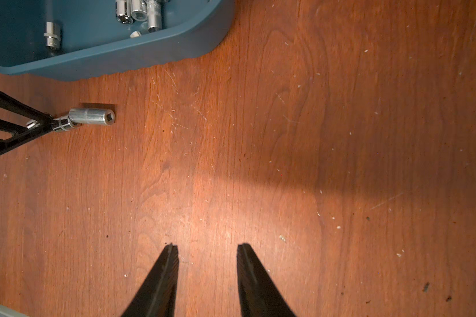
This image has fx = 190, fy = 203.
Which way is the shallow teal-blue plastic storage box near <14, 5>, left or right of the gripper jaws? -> Left
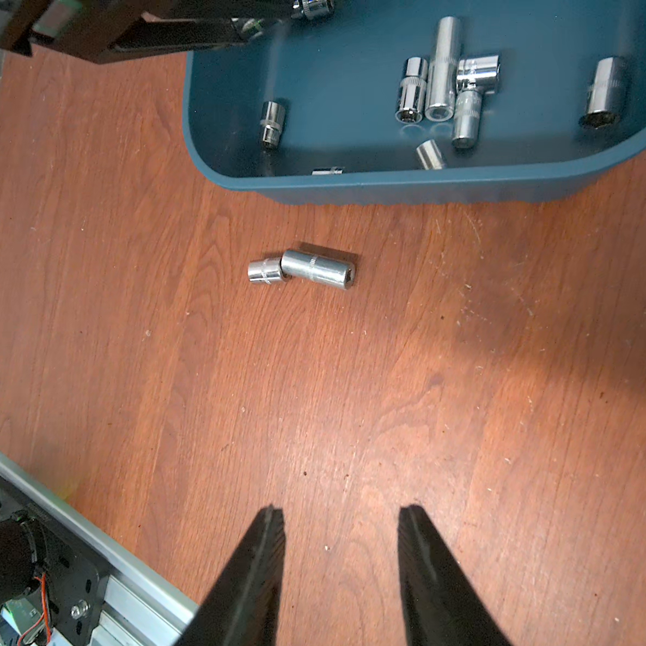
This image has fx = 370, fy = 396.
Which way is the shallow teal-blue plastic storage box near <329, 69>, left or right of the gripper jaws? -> Left
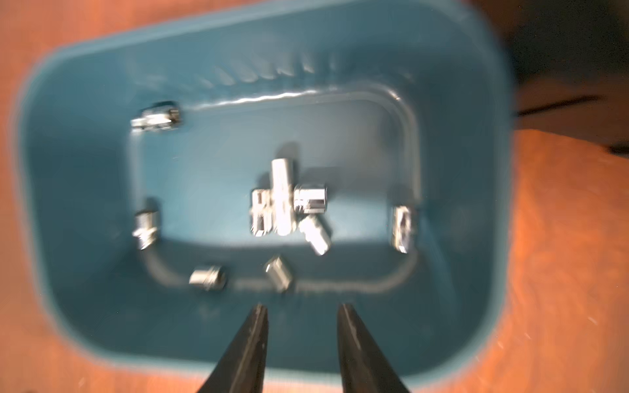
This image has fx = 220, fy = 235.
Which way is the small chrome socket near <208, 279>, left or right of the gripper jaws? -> Left
